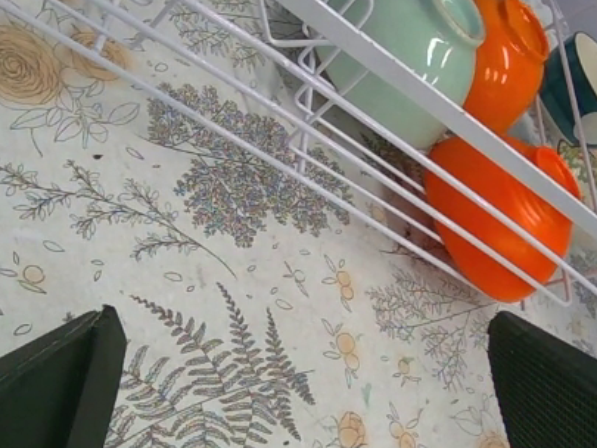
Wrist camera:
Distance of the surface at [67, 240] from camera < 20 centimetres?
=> no
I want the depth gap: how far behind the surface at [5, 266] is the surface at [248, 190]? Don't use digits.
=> ten centimetres
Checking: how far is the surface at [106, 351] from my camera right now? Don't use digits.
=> fourteen centimetres
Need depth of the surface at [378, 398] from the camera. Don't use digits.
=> thirty-two centimetres
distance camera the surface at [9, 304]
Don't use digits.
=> twenty-two centimetres
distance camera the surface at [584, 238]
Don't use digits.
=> fifty-seven centimetres
